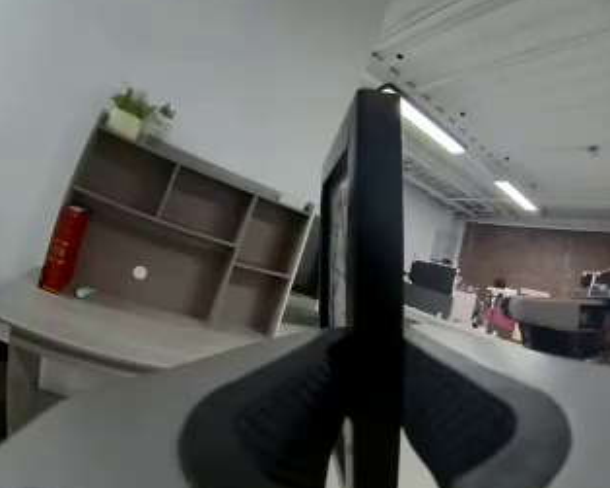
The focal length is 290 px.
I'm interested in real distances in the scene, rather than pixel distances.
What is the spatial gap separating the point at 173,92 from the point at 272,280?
0.88 meters

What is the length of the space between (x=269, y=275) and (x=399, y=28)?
1.98 meters

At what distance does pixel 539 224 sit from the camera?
4166 mm

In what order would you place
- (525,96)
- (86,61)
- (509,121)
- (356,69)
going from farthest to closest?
(509,121) > (525,96) > (356,69) > (86,61)

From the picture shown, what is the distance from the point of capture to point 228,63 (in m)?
1.08

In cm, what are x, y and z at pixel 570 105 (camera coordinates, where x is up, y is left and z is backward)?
(109.3, -224.2, -169.3)

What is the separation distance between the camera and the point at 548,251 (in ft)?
13.61

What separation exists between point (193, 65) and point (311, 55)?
1.880 ft

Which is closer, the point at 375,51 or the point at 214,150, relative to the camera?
the point at 214,150

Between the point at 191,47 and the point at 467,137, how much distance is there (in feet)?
10.19

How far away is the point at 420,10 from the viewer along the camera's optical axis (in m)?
1.49

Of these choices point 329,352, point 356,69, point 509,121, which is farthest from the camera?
point 509,121

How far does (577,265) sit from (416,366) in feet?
19.14

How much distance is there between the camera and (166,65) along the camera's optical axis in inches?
38.19

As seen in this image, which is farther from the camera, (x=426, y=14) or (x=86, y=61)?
(x=426, y=14)

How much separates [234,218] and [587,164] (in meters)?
3.75

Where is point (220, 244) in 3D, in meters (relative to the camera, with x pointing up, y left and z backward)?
(-0.005, 0.333, -1.159)

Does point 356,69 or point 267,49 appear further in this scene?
point 356,69

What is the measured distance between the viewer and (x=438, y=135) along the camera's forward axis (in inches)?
95.59

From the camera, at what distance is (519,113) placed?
2119 millimetres

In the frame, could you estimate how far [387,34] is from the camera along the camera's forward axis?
1.84 metres

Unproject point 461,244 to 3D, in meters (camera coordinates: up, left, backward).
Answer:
(-0.076, -2.959, -5.126)

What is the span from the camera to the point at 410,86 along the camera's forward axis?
7.937 feet
